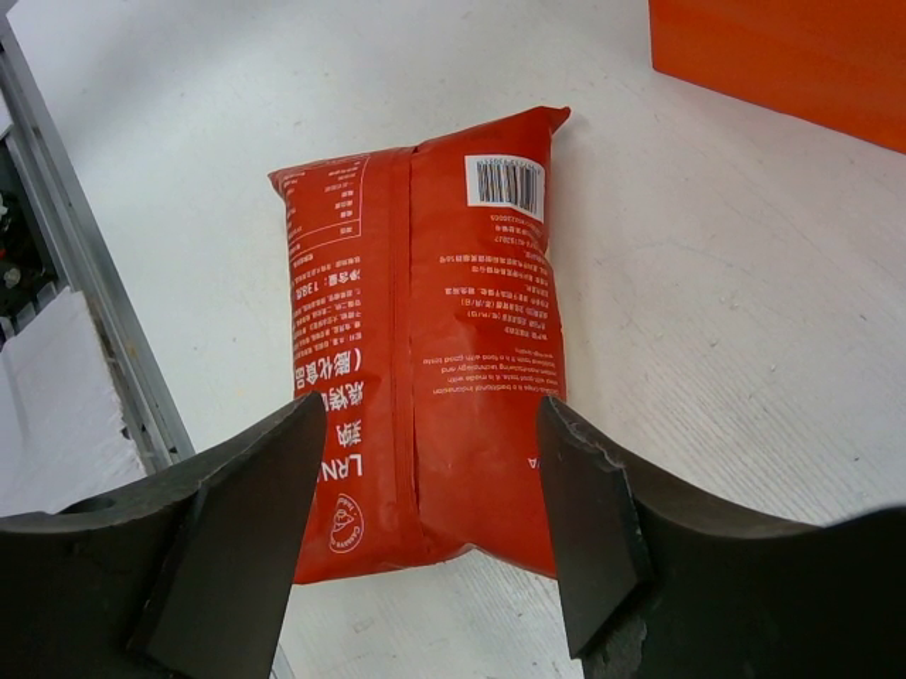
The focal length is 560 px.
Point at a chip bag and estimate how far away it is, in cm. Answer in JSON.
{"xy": [429, 343], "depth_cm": 24.9}
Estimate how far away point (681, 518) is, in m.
0.069
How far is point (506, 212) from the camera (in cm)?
27.2
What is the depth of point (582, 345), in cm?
31.6
